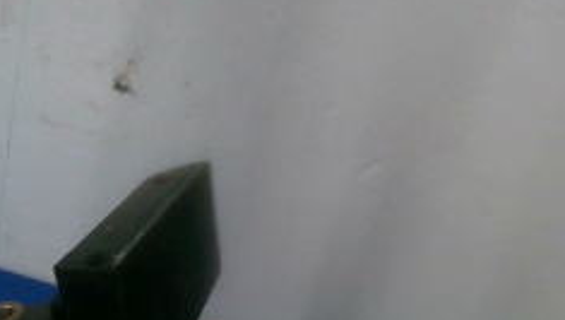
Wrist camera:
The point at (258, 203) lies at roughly 0.201 meters from the camera.
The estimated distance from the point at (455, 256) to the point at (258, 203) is 0.078 meters.
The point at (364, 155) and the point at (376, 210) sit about 0.021 meters from each other.
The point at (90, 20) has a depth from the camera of 0.203 meters.
